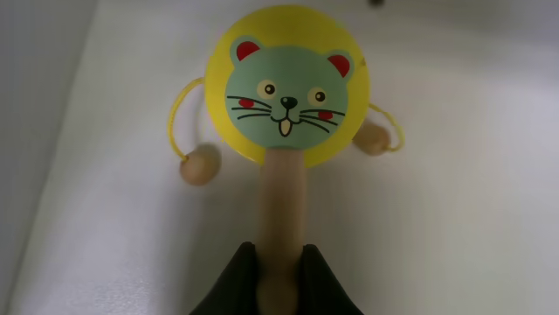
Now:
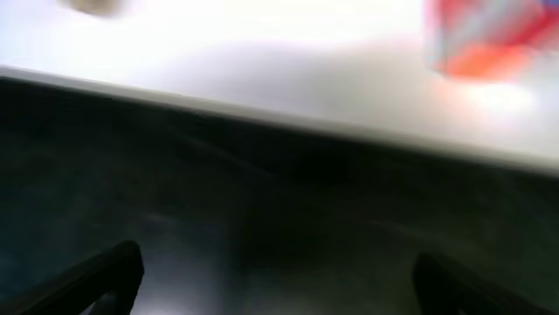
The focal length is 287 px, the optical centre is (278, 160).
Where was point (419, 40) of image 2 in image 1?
out of view
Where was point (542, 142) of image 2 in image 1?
out of view
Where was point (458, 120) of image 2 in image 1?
out of view
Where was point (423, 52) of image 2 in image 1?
out of view
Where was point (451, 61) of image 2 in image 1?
out of view
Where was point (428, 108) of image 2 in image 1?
out of view
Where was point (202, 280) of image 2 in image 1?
out of view
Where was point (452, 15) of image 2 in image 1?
out of view
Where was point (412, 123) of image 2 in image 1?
out of view
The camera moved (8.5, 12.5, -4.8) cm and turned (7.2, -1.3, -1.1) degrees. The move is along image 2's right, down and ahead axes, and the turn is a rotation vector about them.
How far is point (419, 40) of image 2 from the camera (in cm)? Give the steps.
In image 1: out of view, so can't triangulate
Estimated depth ~ 16.6 cm
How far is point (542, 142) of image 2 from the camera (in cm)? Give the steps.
In image 1: out of view, so can't triangulate
Estimated depth ~ 15.9 cm
